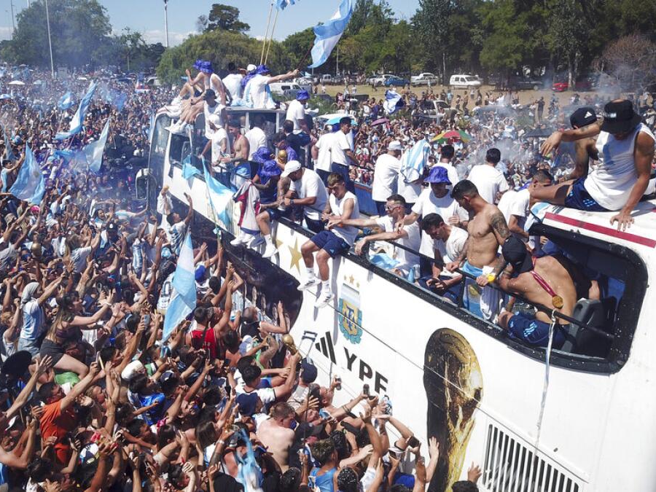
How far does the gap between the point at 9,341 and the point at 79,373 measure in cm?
145

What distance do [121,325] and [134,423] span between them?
294 cm

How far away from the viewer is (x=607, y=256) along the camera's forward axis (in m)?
3.94

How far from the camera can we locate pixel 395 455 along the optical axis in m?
4.39

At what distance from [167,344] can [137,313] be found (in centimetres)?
69

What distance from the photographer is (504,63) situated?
49.4 m

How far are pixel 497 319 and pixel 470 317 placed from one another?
67 cm

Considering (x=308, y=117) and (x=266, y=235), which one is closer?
(x=266, y=235)

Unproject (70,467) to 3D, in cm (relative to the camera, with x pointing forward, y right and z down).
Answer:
(368, -149, 128)

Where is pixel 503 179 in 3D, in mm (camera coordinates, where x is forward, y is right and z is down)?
(7063, 1865, -708)

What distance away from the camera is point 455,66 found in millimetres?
58861

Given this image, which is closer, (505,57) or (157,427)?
(157,427)

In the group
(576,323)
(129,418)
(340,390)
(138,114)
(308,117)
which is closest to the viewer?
(576,323)

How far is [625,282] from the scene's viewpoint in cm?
342

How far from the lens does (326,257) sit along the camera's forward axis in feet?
18.2

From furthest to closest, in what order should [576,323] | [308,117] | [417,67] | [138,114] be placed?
[417,67] → [138,114] → [308,117] → [576,323]

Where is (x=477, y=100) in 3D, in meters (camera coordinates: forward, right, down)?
(36.55, 8.26, -8.07)

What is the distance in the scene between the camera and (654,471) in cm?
322

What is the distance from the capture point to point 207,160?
9.48 m

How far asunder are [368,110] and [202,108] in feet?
67.6

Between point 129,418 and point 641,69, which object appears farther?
point 641,69

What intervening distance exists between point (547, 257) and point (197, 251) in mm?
5706

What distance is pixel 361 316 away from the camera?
514 cm
